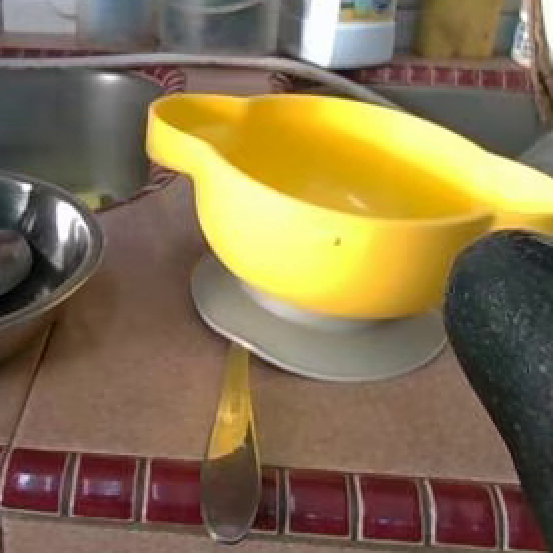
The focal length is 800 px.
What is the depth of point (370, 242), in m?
0.235
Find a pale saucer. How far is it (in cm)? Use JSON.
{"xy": [306, 328], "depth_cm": 27.3}
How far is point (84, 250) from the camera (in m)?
0.297
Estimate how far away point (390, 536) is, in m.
0.215
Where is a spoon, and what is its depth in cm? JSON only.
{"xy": [232, 448], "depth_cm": 23.0}
